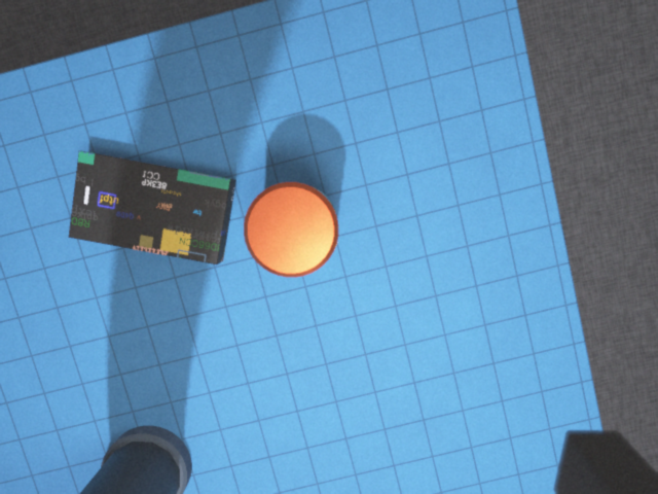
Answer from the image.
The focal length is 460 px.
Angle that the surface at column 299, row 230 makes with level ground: 0 degrees
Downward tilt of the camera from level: 83 degrees
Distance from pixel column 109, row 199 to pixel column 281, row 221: 0.191 m
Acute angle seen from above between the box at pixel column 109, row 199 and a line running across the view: 11 degrees
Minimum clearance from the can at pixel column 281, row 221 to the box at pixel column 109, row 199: 0.033 m
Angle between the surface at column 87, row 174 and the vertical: 90 degrees
